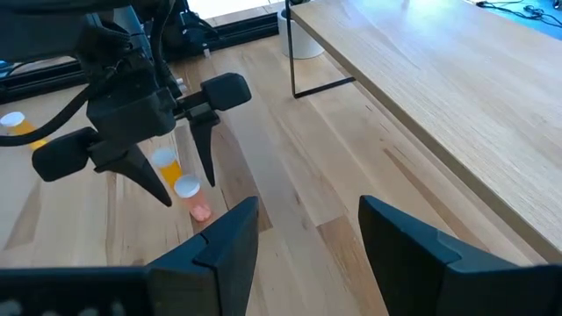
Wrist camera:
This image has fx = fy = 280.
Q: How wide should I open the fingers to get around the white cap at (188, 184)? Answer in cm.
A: 2.6 cm
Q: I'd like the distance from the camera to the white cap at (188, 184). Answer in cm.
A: 29.5 cm
